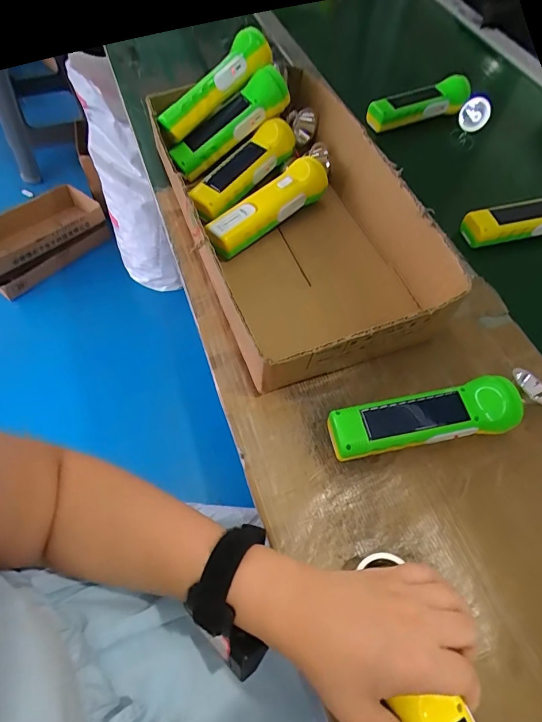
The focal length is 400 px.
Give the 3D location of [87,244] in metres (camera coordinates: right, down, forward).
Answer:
(-0.609, -0.386, 1.326)

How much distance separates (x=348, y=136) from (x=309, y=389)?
1.033 feet

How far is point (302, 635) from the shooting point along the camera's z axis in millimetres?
240

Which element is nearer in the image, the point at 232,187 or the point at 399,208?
the point at 399,208

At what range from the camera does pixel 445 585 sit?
27.4 centimetres

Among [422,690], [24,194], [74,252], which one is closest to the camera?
[422,690]

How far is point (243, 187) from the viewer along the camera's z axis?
498mm

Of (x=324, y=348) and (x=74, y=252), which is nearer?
(x=324, y=348)

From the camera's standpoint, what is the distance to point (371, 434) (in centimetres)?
34.1

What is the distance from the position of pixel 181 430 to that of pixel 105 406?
0.397 meters

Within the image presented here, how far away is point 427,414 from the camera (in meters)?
0.350

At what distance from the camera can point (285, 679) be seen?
0.339 m

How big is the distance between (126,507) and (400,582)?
0.661 ft

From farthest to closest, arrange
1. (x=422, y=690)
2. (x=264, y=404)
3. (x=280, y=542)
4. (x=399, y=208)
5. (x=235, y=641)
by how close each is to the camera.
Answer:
(x=399, y=208)
(x=264, y=404)
(x=280, y=542)
(x=235, y=641)
(x=422, y=690)

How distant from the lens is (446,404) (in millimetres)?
355

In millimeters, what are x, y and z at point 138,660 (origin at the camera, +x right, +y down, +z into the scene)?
(-101, 227, 303)

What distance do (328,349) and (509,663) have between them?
26.9 centimetres

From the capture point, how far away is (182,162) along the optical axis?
0.493 m

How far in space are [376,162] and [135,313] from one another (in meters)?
1.216

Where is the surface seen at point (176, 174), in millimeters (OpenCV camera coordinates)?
(-104, -204, 439)

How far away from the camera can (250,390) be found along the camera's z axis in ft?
1.278

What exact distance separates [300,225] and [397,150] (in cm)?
33.9
